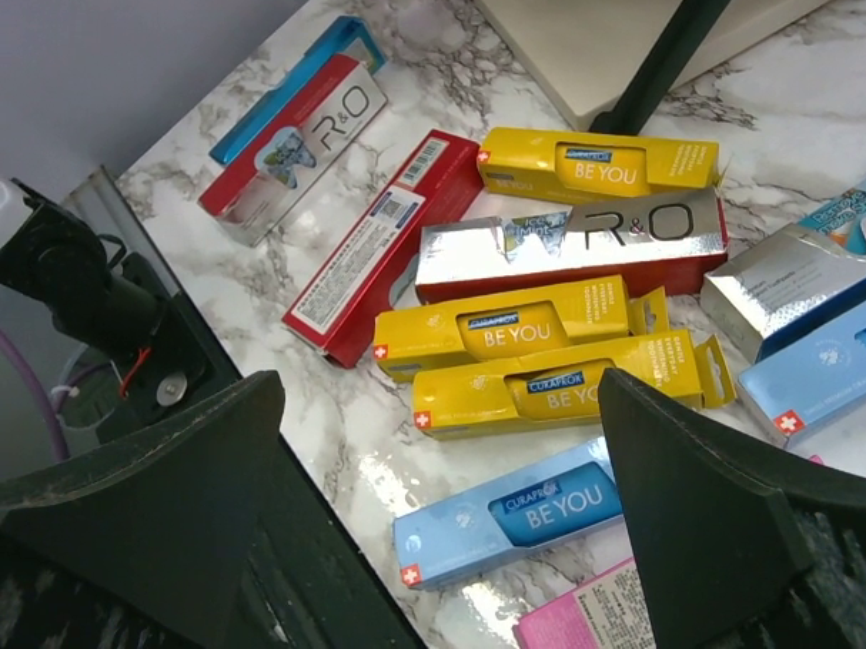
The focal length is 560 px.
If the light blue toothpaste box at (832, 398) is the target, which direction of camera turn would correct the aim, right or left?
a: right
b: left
a
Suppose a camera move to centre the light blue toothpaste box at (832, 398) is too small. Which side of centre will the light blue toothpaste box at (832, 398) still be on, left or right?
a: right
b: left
a
